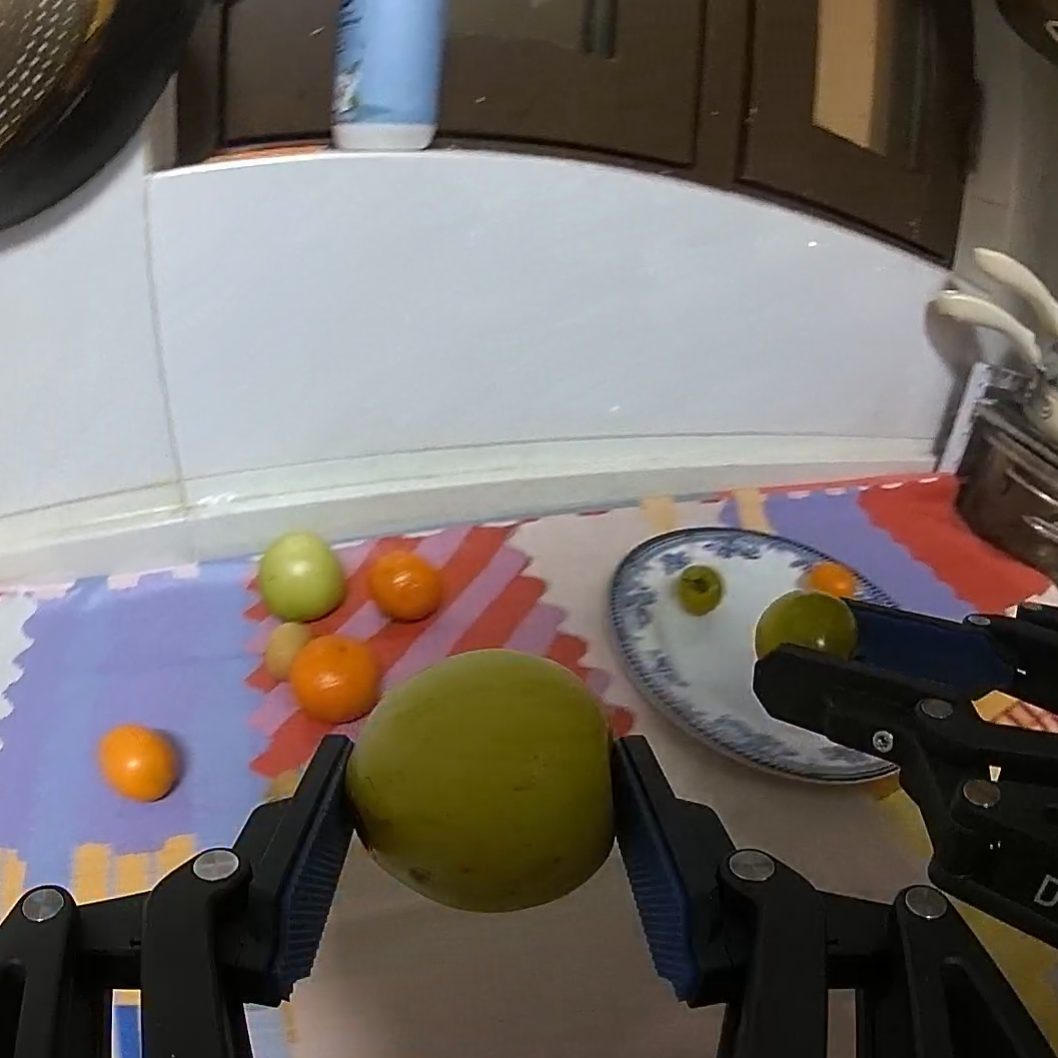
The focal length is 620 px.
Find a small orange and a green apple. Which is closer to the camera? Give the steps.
Small orange: pixel (336, 669), depth ≈ 26.4 cm
Green apple: pixel (302, 578), depth ≈ 31.5 cm
Depths: 26.4 < 31.5
Closer: small orange
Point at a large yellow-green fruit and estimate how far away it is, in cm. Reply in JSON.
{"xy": [480, 768], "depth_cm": 9.1}
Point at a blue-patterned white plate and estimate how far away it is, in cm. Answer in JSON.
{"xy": [687, 664], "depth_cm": 31.5}
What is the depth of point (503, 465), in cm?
39.9
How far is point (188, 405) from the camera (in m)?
0.31
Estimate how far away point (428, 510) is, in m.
0.39
